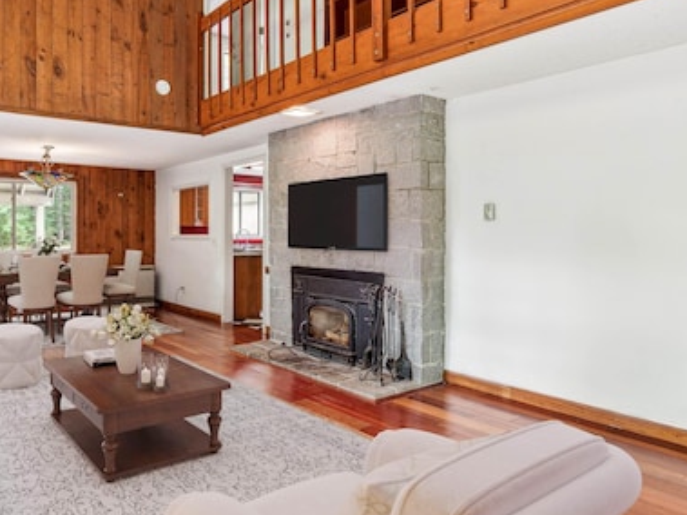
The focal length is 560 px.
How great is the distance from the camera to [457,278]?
14.8 ft

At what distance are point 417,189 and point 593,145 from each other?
4.04 ft

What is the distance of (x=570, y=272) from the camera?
3854 millimetres

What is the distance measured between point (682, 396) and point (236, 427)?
2.58 meters

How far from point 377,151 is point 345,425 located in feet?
7.45

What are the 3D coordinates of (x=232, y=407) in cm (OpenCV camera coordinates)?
(-77, 103, 377)

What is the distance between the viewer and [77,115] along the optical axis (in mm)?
4734

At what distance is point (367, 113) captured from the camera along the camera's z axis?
15.7 feet

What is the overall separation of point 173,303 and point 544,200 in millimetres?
5932

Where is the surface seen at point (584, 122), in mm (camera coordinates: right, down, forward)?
(1523, -866, 3743)

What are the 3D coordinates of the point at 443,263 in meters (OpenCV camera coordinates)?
(0.78, 0.05, 4.59)

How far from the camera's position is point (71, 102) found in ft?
15.4

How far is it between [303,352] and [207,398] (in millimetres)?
2480

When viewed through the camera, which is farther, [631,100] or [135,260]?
[135,260]

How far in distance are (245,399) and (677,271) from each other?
9.22 ft

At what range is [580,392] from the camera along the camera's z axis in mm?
3812

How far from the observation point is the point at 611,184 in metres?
3.63

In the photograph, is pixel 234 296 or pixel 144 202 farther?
pixel 144 202

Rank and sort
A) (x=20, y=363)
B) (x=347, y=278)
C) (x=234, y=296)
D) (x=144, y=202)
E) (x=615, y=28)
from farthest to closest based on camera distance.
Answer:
1. (x=144, y=202)
2. (x=234, y=296)
3. (x=347, y=278)
4. (x=20, y=363)
5. (x=615, y=28)

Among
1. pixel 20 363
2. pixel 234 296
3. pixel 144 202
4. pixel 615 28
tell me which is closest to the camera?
pixel 615 28

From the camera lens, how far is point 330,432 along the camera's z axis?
3411mm

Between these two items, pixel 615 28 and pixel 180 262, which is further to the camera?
pixel 180 262

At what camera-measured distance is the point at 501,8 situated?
122 inches
